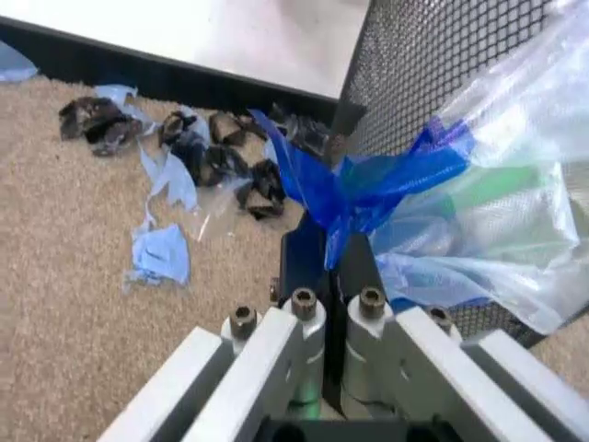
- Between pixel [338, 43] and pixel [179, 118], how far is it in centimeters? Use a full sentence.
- Between pixel [179, 118] and pixel [338, 43], the distance is 25.2 centimetres.
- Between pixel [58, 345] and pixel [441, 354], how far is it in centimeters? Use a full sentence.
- Between pixel [441, 354] and pixel [58, 345], the distance is 28.5 centimetres.
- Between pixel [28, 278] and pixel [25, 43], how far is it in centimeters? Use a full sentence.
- Between pixel [25, 43] and pixel [28, 278], the distance is 24.0 centimetres.
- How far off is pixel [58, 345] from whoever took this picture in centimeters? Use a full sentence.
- Pixel [58, 345] has a depth from the camera of 23.9 centimetres.
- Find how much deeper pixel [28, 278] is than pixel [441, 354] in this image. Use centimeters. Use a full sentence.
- Along the optical axis, pixel [28, 278] is offset behind pixel [441, 354] by 19.3 centimetres.
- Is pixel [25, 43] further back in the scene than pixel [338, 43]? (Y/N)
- N
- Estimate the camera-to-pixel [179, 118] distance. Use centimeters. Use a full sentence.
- The camera is separated from pixel [179, 118] by 39.5 centimetres.
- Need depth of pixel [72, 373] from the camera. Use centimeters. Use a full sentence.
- Looking through the camera, pixel [72, 373] is about 23.2 centimetres away.
